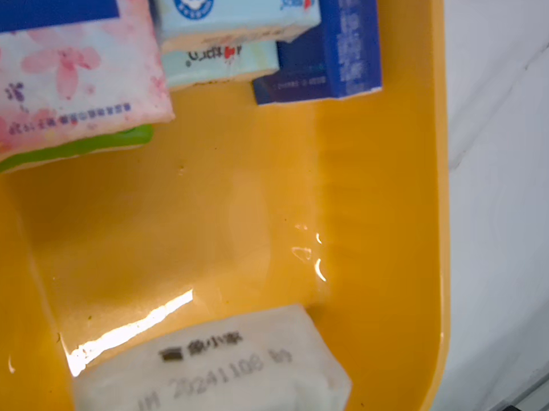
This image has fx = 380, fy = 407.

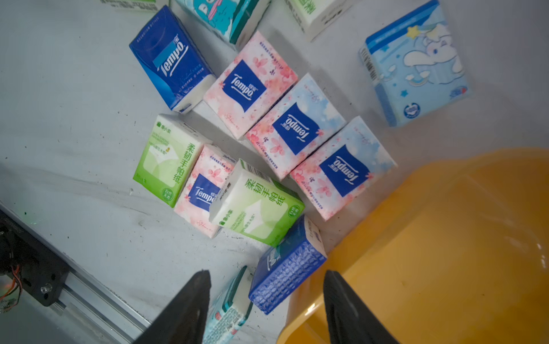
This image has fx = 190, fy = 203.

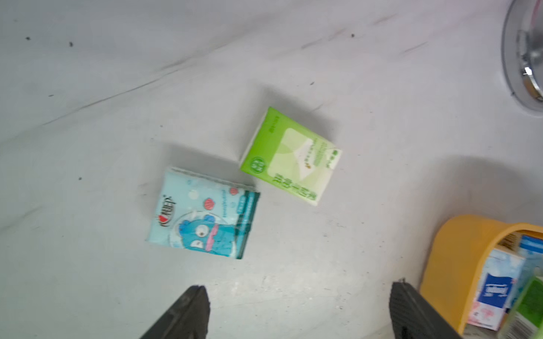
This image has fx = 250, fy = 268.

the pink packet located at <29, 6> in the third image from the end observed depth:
75 mm
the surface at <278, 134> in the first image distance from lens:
175 mm
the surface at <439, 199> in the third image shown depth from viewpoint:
270 mm
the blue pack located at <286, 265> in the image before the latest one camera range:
159 mm
